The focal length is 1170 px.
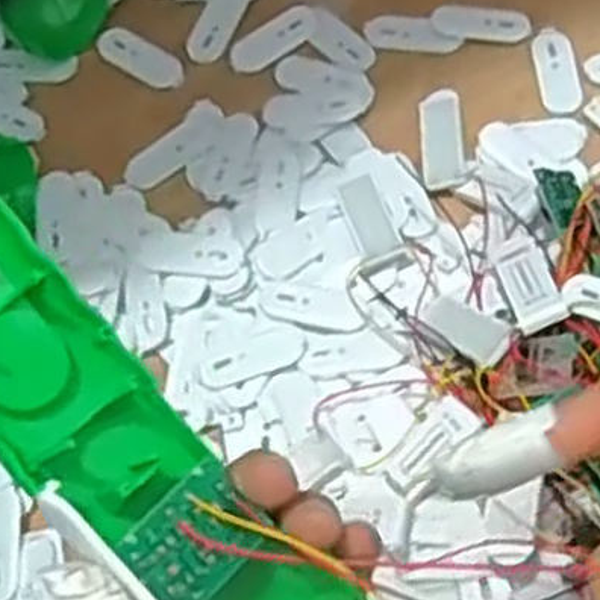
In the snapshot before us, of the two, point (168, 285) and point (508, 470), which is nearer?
point (508, 470)

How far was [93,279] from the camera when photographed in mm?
544

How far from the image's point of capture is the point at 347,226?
1.749 feet

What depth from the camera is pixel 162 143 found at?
572 millimetres

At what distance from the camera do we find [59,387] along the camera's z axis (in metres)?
0.31

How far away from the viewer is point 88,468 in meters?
0.31

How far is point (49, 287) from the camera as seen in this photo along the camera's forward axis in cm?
30.5

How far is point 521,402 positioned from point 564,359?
2.4cm

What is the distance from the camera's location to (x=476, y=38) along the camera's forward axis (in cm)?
57.6

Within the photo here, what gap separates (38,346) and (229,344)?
22.3 centimetres

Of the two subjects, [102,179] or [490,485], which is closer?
[490,485]

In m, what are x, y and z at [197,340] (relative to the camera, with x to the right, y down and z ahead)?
(-0.045, 0.018, 0.530)

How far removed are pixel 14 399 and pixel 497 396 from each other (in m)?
0.23

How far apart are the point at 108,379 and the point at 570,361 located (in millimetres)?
218

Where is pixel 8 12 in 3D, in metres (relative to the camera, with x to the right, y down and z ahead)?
(-0.143, -0.142, 0.590)

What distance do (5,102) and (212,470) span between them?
0.34 metres

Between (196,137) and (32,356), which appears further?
(196,137)

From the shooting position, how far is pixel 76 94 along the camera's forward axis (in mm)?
585

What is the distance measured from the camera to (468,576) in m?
0.46

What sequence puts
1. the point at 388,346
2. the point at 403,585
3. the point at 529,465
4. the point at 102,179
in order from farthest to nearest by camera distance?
the point at 102,179 > the point at 388,346 > the point at 403,585 > the point at 529,465

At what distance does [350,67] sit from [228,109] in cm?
6.4

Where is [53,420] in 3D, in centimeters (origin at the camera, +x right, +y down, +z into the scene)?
(-6.2, 3.0, 30.5)

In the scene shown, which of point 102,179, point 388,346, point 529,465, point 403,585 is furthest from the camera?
point 102,179
